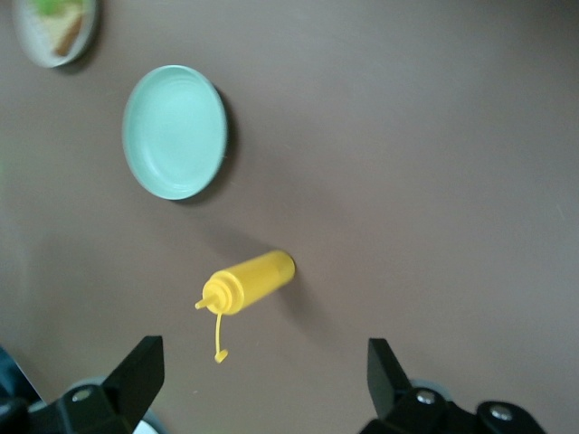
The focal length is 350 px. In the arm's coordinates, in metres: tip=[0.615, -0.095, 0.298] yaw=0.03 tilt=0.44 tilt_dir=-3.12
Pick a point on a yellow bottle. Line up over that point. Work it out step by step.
Yellow bottle: at (249, 283)
Going straight down, the gripper lands at: (382, 240)
Gap right in the image ≈ -0.123 m
Gap up in the image ≈ -0.035 m
Image right, in the arm's axes = (cos(yaw), sin(yaw)) = (cos(0.03), sin(0.03)) = (1.000, 0.030)
Image up, in the arm's axes = (-sin(yaw), cos(yaw)) = (-0.030, 1.000)
Move = gap right * image right + gap up * image up = -0.123 * (1.000, 0.030) + (-0.035) * (-0.030, 1.000) = (-0.122, -0.039) m
Goal = tip + move = (0.615, -0.095) + (-0.122, -0.039) = (0.493, -0.134) m
Distance to move = sqrt((-0.122)^2 + (-0.039)^2) = 0.128 m
Lined up to begin with (within 0.02 m)? 0.128 >= 0.02, so no
